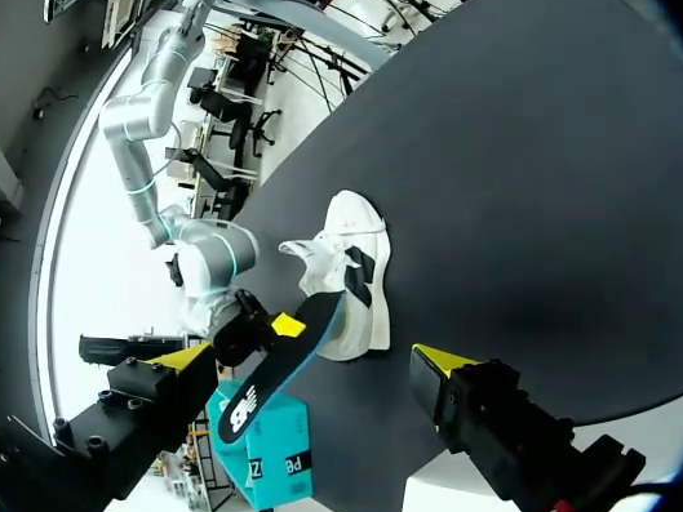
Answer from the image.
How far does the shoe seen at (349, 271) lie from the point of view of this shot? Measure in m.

0.410 m

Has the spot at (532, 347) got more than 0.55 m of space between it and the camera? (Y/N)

N

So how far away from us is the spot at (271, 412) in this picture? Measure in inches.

20.3 in

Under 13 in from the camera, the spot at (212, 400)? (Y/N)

N

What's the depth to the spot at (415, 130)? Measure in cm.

41.6 cm

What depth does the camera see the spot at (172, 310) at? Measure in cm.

273.5 cm

